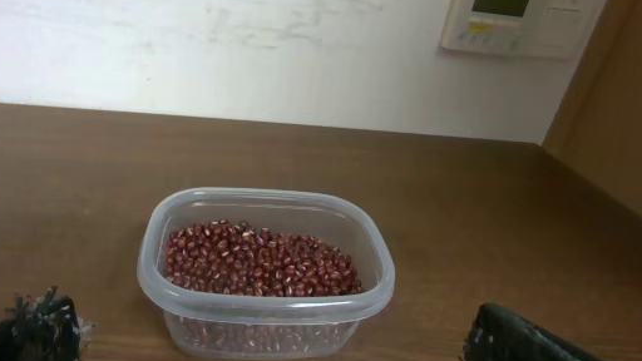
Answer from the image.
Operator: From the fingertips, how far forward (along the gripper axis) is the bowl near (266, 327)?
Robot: Approximately 11.0 cm.
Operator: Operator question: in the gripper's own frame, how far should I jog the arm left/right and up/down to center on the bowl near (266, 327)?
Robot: Left by 0.8 cm, down by 11.5 cm.
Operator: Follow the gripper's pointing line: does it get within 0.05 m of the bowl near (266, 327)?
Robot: No.
